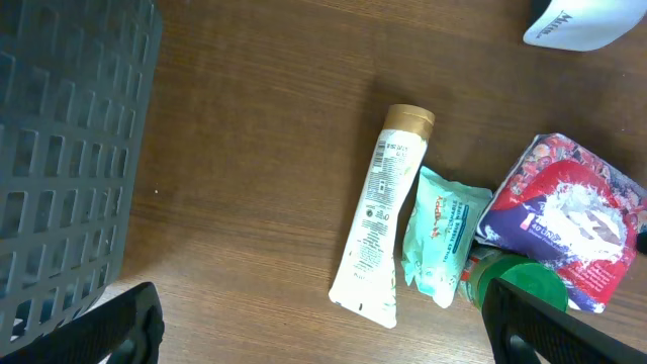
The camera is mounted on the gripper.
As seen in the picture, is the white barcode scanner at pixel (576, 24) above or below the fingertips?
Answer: above
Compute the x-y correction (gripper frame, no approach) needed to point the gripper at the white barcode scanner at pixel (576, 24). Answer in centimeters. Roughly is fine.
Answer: right 25 centimeters, then up 7 centimeters
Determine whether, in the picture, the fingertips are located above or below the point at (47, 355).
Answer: above
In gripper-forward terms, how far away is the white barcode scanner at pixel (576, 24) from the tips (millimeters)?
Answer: roughly 286 millimeters
